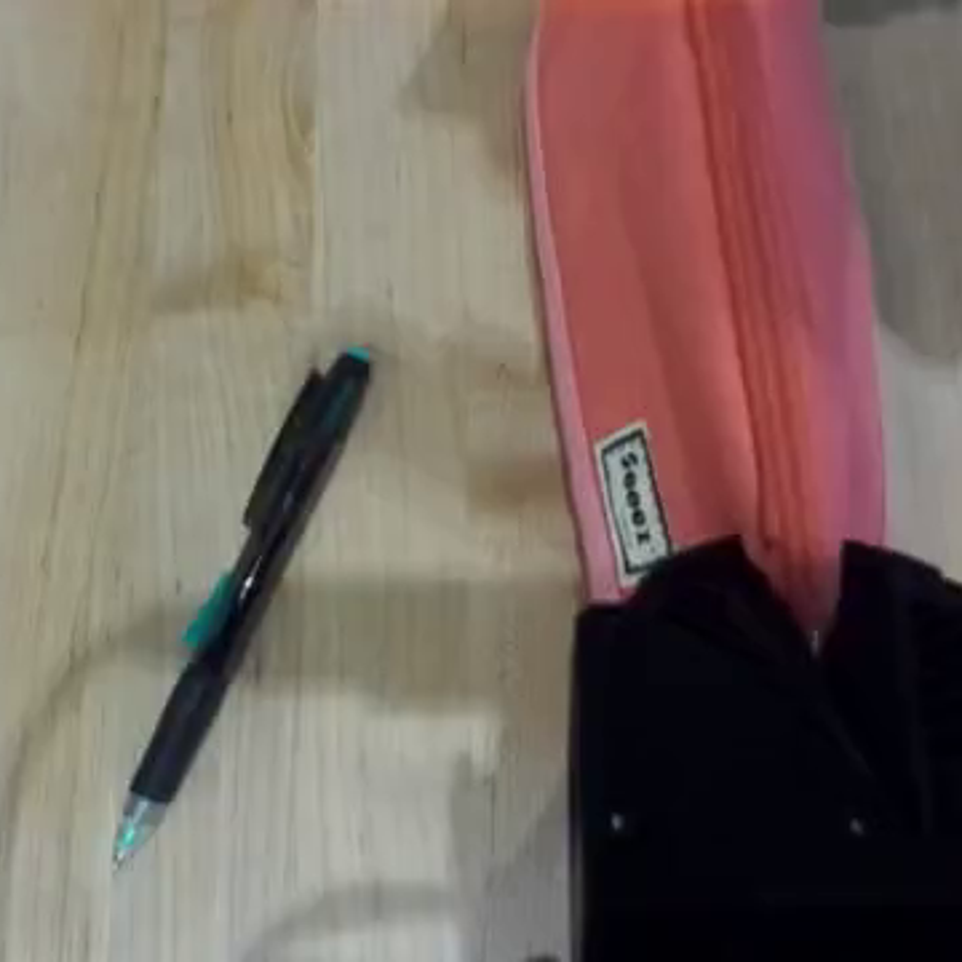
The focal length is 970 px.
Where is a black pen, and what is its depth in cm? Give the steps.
Pixel: (241, 602)
Edges: (115, 858), (355, 347)
Apparent size = √((355 - 115)² + (858 - 347)²) = 565 px
Real size ≈ 14.7 cm
Depth = focal length × real size / apparent size = 970 × 14.7 / 565 = 25.2 cm
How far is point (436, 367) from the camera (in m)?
0.282
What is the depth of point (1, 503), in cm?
26.7
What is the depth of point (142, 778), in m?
0.246
